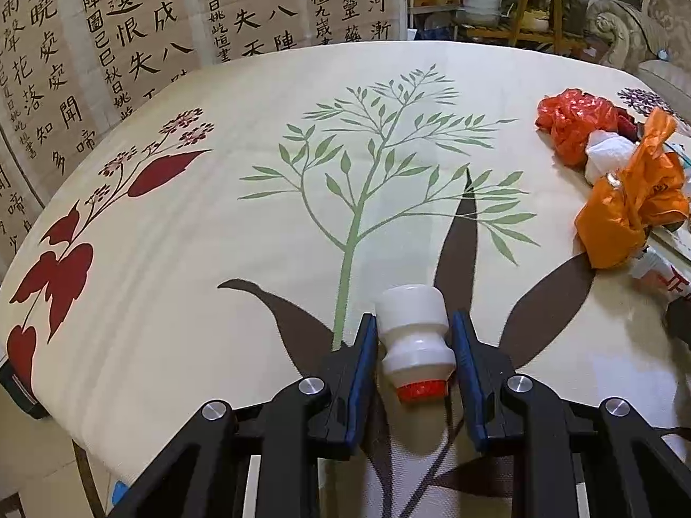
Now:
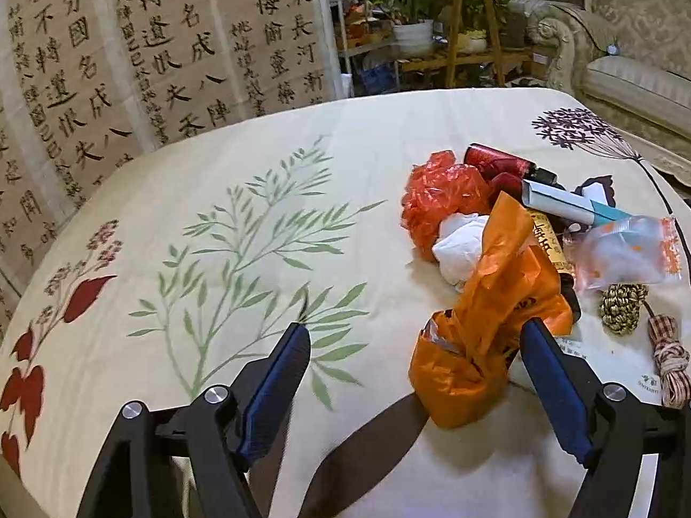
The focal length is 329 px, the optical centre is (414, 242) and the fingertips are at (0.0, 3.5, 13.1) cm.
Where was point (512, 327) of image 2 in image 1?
[652, 202]
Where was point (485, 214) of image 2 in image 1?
[620, 134]
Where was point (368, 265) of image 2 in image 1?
[519, 160]
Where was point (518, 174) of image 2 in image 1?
[629, 120]
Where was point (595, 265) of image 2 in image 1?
[689, 192]
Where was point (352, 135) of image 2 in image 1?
[467, 68]
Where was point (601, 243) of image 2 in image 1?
out of view
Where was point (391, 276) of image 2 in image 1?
[542, 171]
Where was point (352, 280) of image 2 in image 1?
[509, 168]
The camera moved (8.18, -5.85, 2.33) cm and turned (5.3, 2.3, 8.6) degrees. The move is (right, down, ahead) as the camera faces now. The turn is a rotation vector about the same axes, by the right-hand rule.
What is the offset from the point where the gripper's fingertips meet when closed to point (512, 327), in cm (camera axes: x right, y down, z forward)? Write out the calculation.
Match in image 1: (652, 202)
Lens distortion: too large to triangulate
Depth ≈ 11.9 cm
Right of the camera ≈ 3.8 cm
Down from the camera ≈ 3.2 cm
From the fingertips = (right, down, depth) - fingertips = (3.8, 3.2, 11.9) - (0.0, 3.5, 13.1) = (3.8, -0.3, -1.2) cm
Between the fingers? maybe
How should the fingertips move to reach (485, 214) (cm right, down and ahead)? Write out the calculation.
Match in image 1: (620, 134)
Lens distortion: too large to triangulate
Depth ≈ 18.1 cm
Right of the camera = (x - centre x) * depth / focal length = (485 - 414) * 18.1 / 329 = 3.9 cm
Down from the camera = (y - centre y) * depth / focal length = (214 - 242) * 18.1 / 329 = -1.5 cm
From the fingertips = (right, down, depth) - fingertips = (3.9, -1.5, 18.1) - (0.0, 3.5, 13.1) = (3.9, -5.0, 5.0) cm
Between the fingers? no
